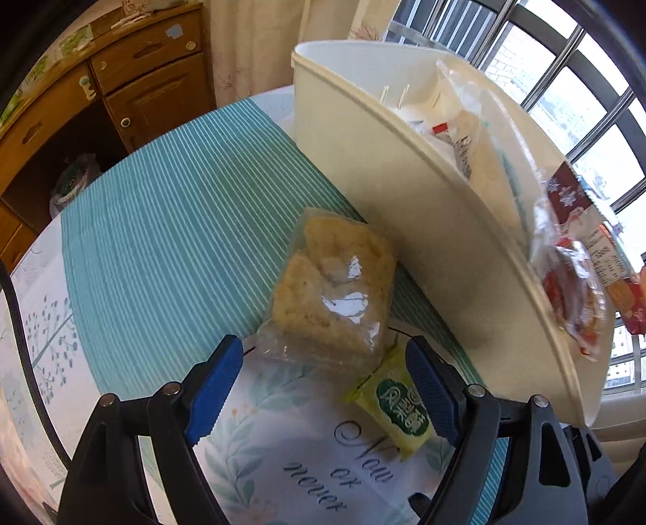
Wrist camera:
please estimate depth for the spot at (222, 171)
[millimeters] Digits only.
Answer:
170
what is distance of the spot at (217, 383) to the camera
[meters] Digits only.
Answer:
0.080
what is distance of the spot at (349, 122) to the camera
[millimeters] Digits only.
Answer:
116
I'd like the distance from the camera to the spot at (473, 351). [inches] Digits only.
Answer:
5.5
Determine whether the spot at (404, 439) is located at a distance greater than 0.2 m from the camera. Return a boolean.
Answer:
False
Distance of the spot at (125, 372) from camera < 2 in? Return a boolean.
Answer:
False
